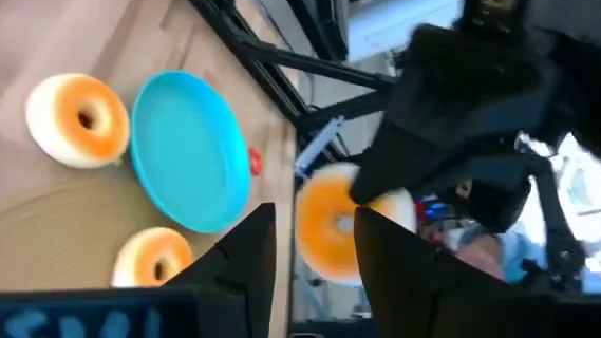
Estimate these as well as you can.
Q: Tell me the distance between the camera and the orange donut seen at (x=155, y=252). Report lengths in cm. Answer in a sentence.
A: The orange donut seen at (x=155, y=252) sits about 31.5 cm away.
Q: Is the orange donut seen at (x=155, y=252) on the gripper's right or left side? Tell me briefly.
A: Left, that's it.
